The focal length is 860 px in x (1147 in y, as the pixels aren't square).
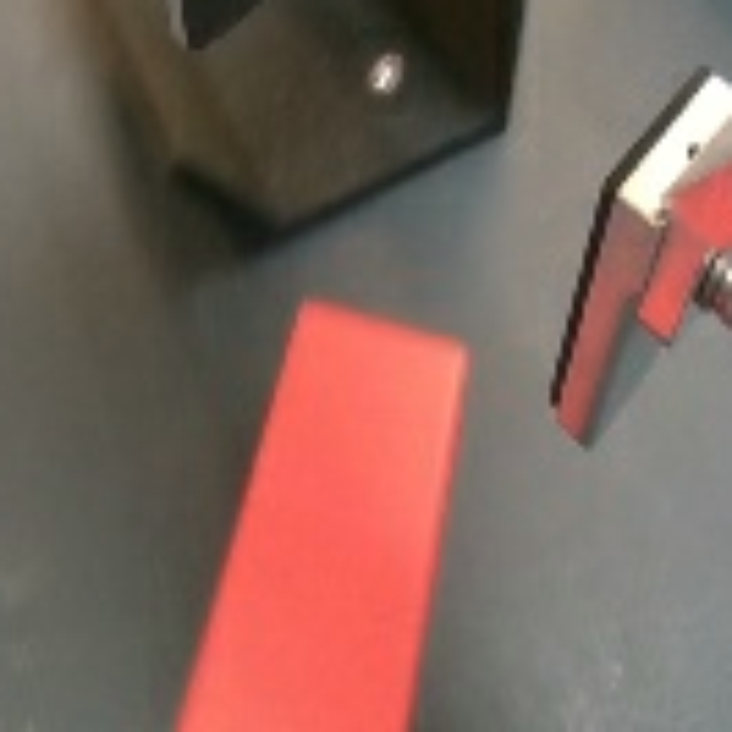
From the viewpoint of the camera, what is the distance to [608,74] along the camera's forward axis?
0.276 metres

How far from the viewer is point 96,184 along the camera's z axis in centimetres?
25.0

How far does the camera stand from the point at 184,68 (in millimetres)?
247

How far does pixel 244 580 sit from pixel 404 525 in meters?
0.033

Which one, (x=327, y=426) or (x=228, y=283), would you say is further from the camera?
(x=228, y=283)

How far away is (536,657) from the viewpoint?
19.0 cm

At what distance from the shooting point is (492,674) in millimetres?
188

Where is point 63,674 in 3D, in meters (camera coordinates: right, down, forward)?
(-0.066, 0.050, 0.186)

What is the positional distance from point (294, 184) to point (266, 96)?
0.097 feet

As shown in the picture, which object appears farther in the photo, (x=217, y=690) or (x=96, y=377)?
(x=96, y=377)

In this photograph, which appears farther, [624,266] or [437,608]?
[437,608]

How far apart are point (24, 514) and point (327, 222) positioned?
0.328 feet

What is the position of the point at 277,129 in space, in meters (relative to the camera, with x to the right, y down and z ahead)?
(-0.026, -0.053, 0.252)

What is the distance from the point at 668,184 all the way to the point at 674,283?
0.010 m

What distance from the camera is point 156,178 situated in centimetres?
25.2

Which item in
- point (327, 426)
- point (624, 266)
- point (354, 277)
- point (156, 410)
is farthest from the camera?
point (354, 277)

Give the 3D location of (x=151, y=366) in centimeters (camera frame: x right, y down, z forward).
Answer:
(-5.6, 0.0, 22.2)

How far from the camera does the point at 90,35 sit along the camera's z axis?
280 mm

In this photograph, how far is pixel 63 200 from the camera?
0.811 feet

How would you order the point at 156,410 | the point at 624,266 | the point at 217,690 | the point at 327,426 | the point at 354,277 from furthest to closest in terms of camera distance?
the point at 354,277
the point at 156,410
the point at 327,426
the point at 217,690
the point at 624,266

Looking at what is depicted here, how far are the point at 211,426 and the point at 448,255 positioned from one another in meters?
0.075

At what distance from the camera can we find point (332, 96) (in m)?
0.259

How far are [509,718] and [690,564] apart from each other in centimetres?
5.3
